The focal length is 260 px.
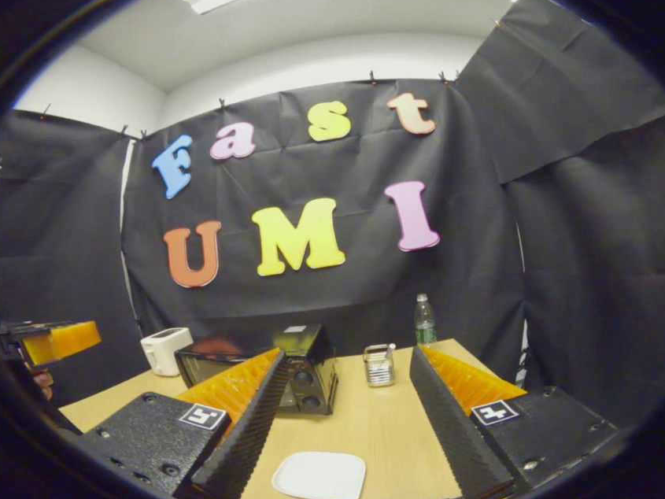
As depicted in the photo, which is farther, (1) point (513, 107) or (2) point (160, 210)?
(2) point (160, 210)

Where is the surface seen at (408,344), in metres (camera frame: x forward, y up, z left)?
(0.877, -0.414, -0.291)

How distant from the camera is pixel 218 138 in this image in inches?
41.24

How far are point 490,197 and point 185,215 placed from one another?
1.339 metres

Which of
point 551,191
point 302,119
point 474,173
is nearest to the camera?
point 551,191

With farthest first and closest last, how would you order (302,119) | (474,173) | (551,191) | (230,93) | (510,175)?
1. (230,93)
2. (302,119)
3. (474,173)
4. (510,175)
5. (551,191)

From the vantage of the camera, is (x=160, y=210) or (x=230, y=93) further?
(x=230, y=93)

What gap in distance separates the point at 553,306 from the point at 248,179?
1358 mm

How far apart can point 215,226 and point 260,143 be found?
47.4 cm

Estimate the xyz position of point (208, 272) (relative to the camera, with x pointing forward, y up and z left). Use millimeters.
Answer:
(973, -109, 528)

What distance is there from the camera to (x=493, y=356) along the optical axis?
32.10 inches

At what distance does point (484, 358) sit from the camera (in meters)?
0.823

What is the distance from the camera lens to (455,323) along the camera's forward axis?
2.825ft

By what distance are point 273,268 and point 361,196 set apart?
47.6cm

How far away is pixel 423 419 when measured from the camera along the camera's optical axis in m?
0.361

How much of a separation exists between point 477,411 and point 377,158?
41.43 inches

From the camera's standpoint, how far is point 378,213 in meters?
0.952

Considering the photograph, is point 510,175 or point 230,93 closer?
point 510,175

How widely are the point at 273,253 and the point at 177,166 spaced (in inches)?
29.27

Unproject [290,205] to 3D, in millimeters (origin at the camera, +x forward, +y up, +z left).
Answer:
(1019, 208, 173)

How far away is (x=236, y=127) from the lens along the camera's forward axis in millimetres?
1046

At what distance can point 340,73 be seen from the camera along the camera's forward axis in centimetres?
114.5

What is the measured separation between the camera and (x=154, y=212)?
3.324 ft
